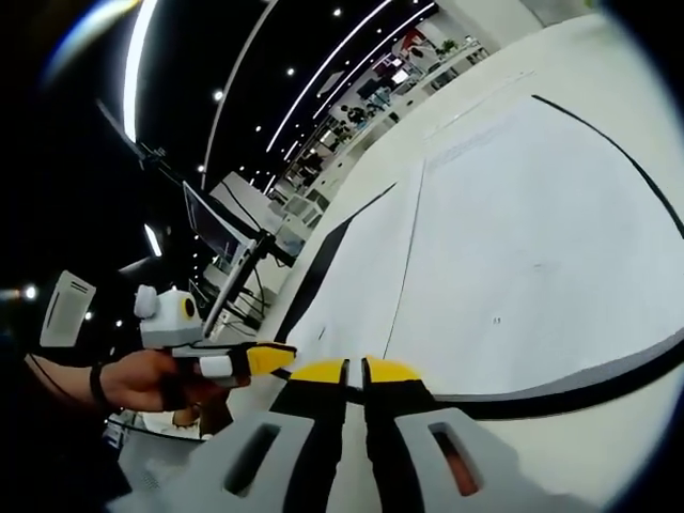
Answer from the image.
Operator: I need to know: is the point at x=433, y=179 nearer the camera than the point at x=414, y=320 is? Return a boolean.
Robot: false
Operator: Which one is deeper in the image, the point at x=345, y=265 or the point at x=322, y=343? Answer in a sentence.
Robot: The farther one is the point at x=345, y=265.
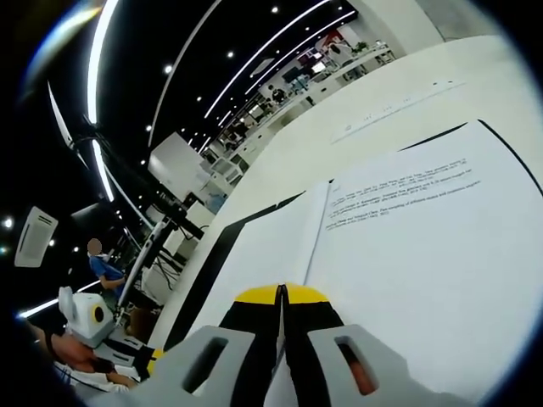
Operator: I need to know: is the point at x=329, y=203 nearer the camera than the point at x=251, y=359 is? Return a boolean.
Robot: false
Operator: Which one is deeper in the image, the point at x=316, y=127 or the point at x=320, y=113? Answer in a sentence.
Robot: The farther one is the point at x=320, y=113.
